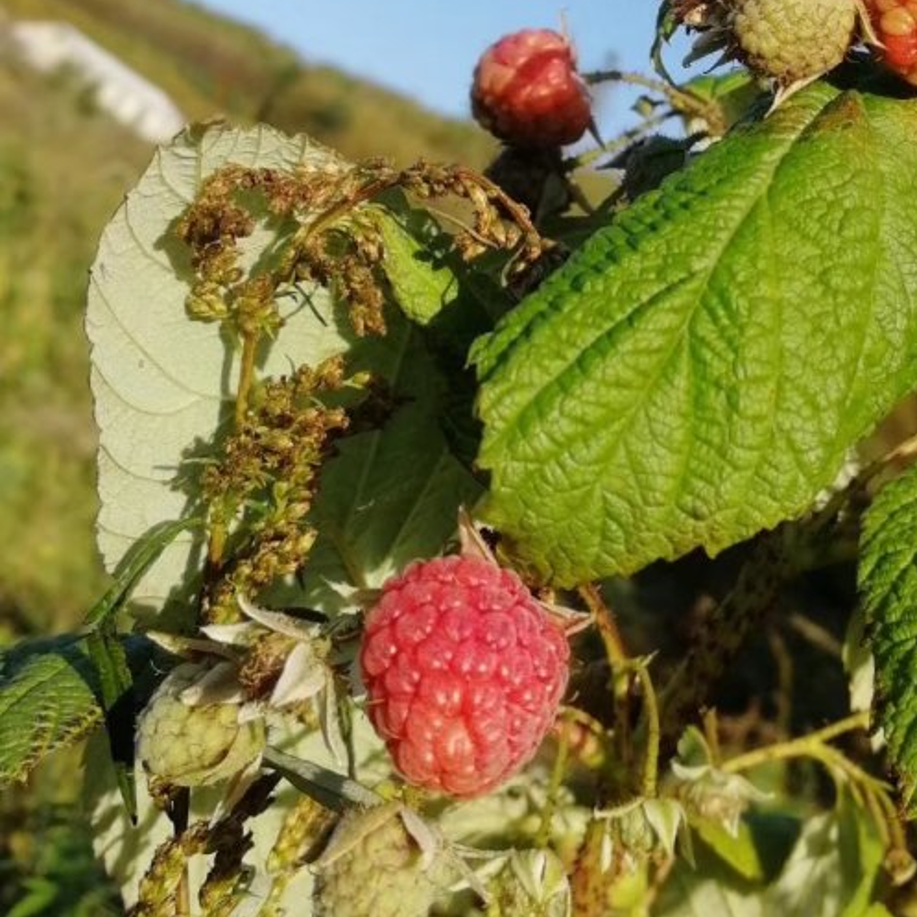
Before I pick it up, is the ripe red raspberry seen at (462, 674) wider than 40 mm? No.
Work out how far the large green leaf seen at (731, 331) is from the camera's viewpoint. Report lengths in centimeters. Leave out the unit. 22.4
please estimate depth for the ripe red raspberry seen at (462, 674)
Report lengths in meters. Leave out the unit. 0.218
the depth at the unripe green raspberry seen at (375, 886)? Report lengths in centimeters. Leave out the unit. 21.9
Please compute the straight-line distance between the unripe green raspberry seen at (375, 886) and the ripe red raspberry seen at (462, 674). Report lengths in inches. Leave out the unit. 0.8
